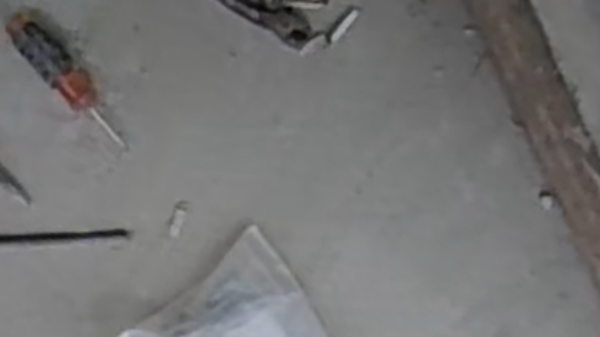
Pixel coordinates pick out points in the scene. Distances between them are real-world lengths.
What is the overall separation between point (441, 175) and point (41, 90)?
0.385 metres

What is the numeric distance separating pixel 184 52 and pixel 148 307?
0.235m

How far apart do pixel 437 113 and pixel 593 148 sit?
163 millimetres

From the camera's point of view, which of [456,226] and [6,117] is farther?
[456,226]

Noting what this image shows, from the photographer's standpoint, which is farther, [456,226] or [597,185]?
[456,226]

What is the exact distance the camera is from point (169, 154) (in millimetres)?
1029

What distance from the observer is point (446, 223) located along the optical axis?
1.097 meters

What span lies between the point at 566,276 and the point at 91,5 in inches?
20.20

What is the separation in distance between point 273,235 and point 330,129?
0.367 feet

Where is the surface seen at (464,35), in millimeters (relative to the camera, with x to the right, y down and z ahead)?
(155, -126, 1091)

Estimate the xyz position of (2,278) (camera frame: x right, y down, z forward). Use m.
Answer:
(-0.264, 0.098, 0.991)

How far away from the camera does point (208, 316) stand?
3.346 ft

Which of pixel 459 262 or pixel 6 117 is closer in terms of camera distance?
pixel 6 117

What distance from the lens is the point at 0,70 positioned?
3.219 ft

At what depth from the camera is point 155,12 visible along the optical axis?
103.5 cm

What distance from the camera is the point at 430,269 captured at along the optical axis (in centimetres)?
109.6

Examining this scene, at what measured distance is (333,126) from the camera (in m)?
1.070

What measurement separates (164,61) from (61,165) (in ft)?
0.441

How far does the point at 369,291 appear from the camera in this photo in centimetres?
108.4

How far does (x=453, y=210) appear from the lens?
1099 millimetres

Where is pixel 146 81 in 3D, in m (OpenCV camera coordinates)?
(-0.140, -0.079, 1.026)
